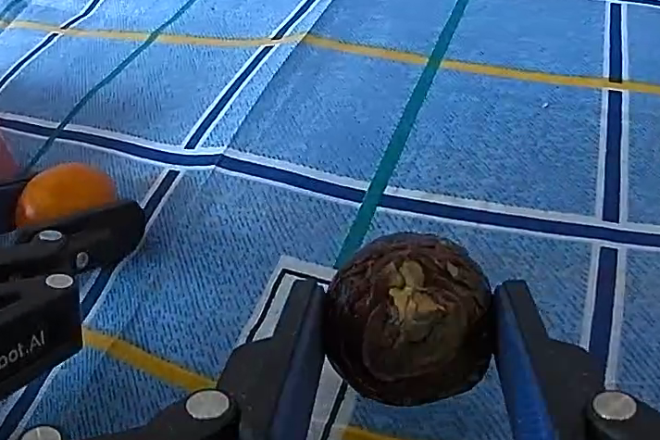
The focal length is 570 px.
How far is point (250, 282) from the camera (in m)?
0.164
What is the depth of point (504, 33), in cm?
25.5
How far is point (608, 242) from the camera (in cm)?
16.6
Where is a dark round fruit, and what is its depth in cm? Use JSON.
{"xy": [405, 315], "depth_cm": 10.4}
